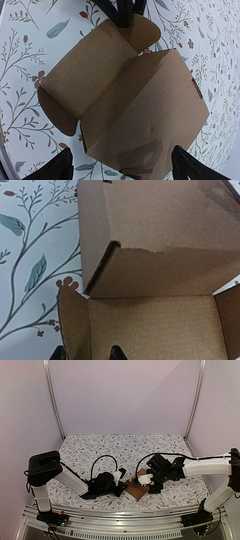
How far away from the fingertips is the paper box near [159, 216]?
7.6 cm

